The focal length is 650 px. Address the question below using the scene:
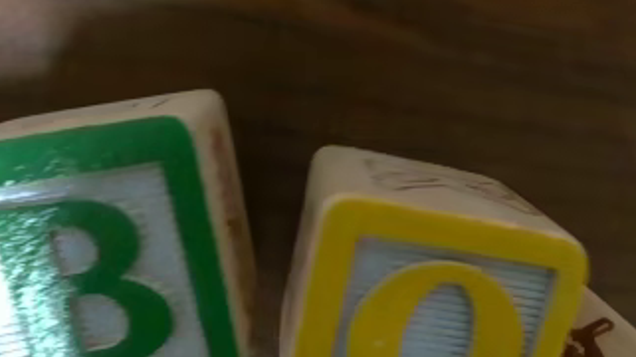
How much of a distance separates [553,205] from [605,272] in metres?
0.015

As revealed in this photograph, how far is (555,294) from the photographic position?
68 millimetres

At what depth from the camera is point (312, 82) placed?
92 mm

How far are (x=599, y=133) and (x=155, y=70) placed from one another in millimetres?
65

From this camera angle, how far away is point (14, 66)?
0.297 ft

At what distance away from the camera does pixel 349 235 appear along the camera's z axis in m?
0.066

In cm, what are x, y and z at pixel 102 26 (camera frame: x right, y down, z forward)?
(-2.9, -2.0, 9.0)

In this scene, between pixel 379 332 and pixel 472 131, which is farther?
pixel 472 131

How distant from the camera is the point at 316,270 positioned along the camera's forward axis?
67 mm

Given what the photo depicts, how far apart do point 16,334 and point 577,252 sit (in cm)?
6.0

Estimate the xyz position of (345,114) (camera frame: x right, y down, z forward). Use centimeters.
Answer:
(0.4, -0.9, 9.4)

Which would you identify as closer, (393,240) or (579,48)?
(393,240)

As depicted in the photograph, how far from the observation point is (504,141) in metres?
0.095

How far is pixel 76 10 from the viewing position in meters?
0.089

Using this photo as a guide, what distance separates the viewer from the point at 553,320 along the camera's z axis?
0.068 m

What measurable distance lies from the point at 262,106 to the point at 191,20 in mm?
15

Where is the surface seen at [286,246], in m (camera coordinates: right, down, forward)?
(-0.005, 0.010, 0.097)

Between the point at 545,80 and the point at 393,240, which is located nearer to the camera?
the point at 393,240

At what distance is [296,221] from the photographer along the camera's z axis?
0.316 ft
